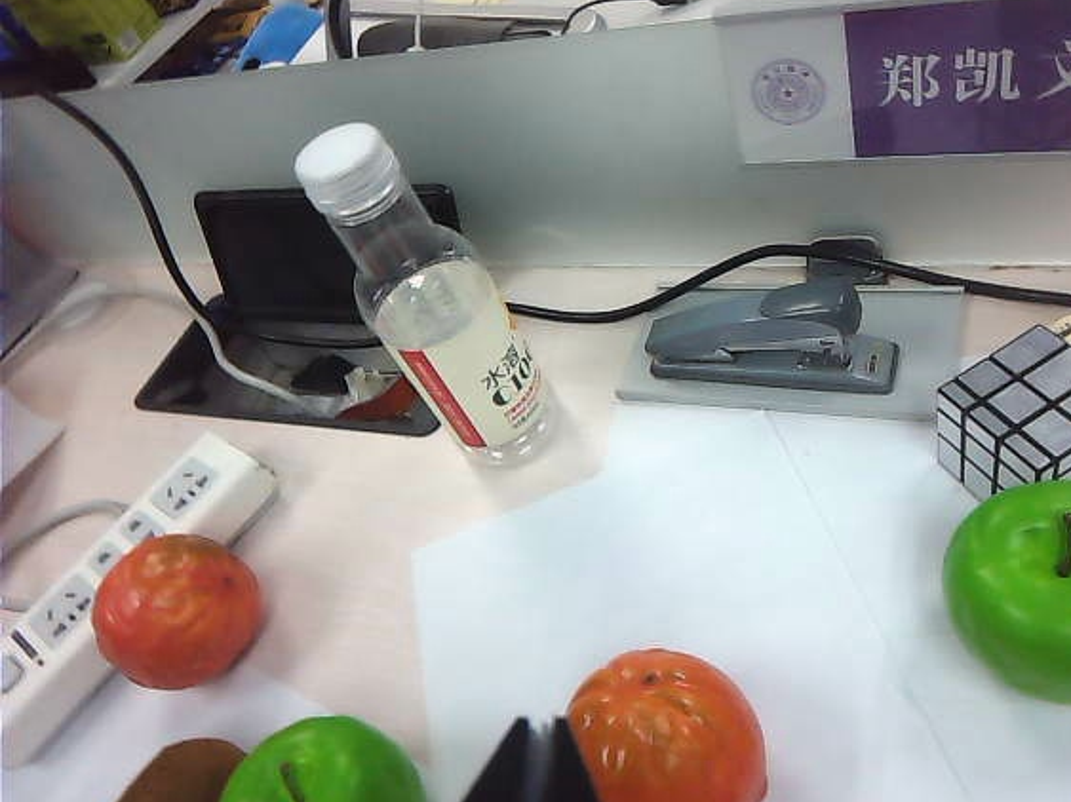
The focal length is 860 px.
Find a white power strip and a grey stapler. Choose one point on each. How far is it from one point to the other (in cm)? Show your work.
White power strip: pixel (214, 491), depth ≈ 50.1 cm
Grey stapler: pixel (792, 337), depth ≈ 44.3 cm
Gap across the image ≈ 33.3 cm
Depth gap = 50.1 - 44.3 = 5.8 cm
Total distance = sqrt(gap across the image^2 + depth gap^2) = sqrt(33.3^2 + 5.8^2) = 33.8 cm
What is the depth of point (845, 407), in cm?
45.1
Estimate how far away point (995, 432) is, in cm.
35.7
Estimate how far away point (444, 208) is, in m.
0.56
